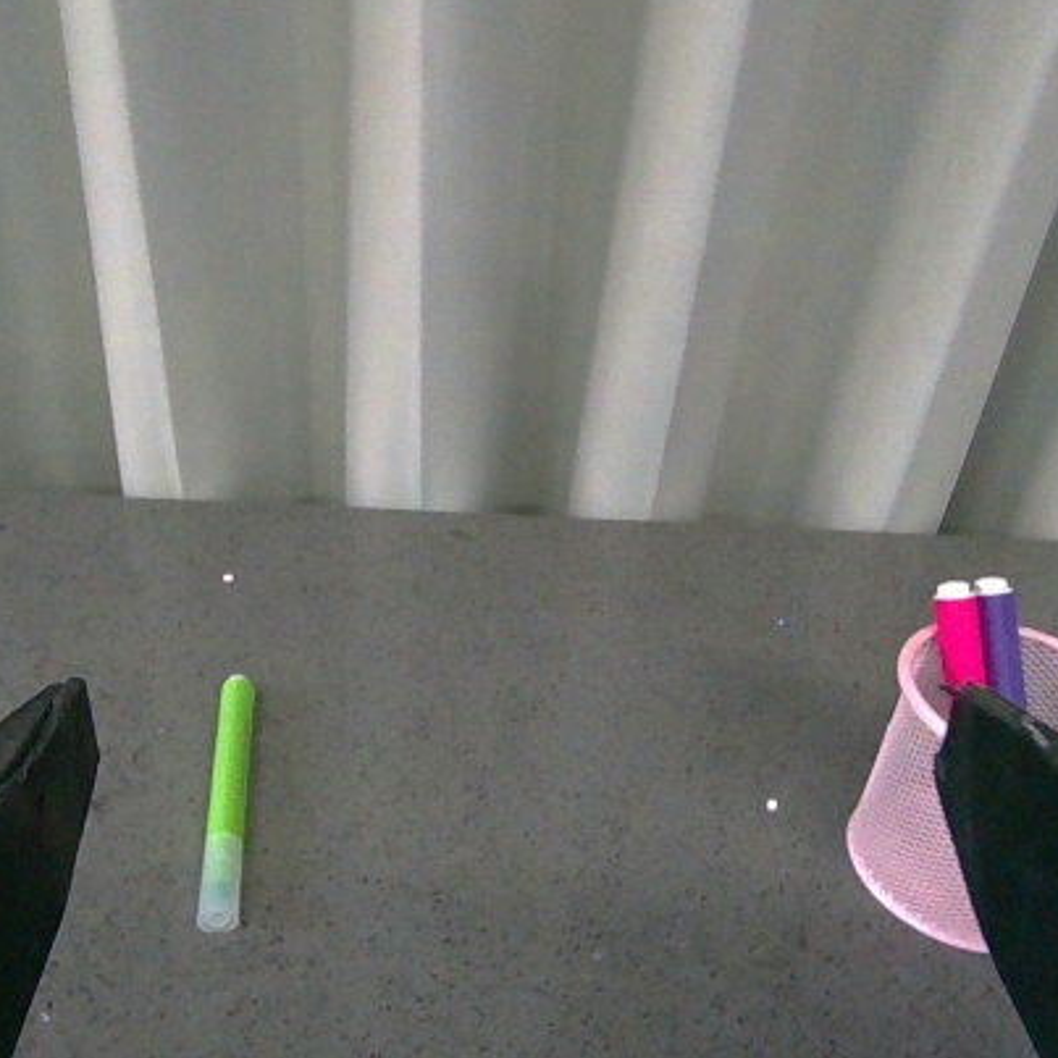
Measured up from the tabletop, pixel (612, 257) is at 169 millimeters.
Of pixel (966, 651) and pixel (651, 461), pixel (966, 651) is higher.
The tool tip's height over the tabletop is 277 millimeters.
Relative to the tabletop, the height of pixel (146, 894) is 0 millimeters.
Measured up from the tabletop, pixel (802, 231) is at 184 millimeters.
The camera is 346 millimeters above the tabletop.
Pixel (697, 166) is 228 millimeters above the tabletop.
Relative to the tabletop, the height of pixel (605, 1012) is 0 millimeters.
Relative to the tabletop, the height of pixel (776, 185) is 214 millimeters.
